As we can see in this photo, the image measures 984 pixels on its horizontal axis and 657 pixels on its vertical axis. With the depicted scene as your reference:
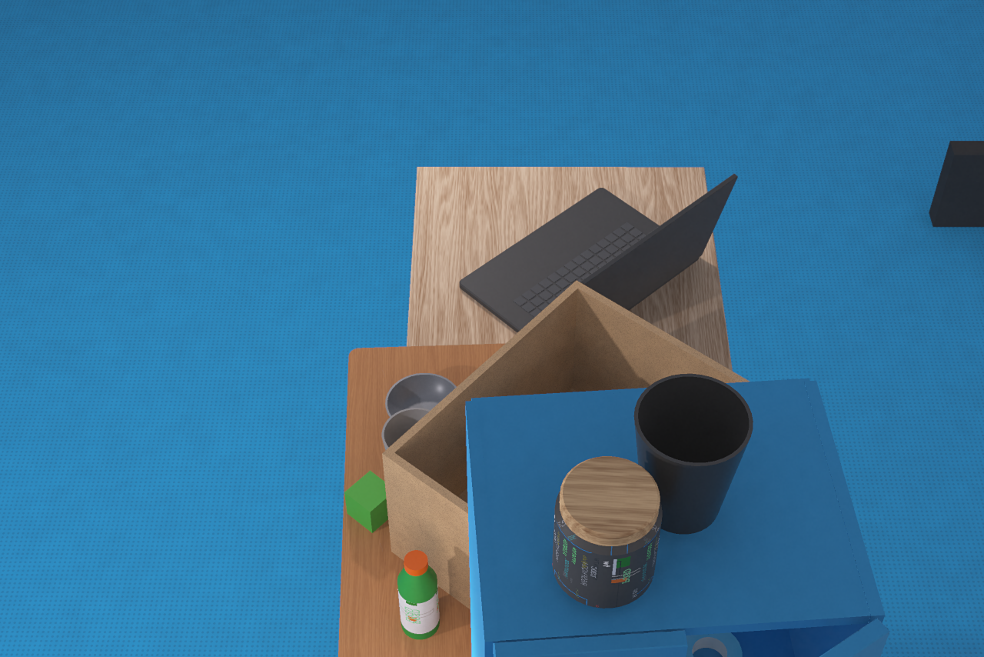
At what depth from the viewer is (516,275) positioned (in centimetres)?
237.0

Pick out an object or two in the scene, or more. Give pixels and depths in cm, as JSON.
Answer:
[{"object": "jar", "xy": [606, 531], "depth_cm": 105.5}, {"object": "cup", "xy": [695, 435], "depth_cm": 117.9}]

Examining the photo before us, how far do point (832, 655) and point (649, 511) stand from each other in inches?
7.11

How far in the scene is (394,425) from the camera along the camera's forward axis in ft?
6.780

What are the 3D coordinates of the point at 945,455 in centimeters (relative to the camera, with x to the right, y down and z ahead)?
(100.0, 28.1, 325.0)

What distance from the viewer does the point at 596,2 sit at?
14.436 feet

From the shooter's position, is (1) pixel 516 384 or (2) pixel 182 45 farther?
(2) pixel 182 45

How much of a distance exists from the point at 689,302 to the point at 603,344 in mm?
299

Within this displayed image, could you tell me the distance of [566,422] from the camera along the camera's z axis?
1.247 meters

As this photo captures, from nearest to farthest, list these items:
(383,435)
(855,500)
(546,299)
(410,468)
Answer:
(410,468) < (383,435) < (546,299) < (855,500)

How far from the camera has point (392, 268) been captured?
3.649 m

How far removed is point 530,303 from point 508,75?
6.422 feet

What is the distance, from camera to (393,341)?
3.484m

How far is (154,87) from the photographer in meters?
4.134

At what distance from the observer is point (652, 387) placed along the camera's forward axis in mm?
1133

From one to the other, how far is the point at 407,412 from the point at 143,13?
2.694m

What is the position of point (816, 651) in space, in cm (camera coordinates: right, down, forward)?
(28.3, 28.2, 128.8)

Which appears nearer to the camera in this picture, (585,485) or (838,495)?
(585,485)
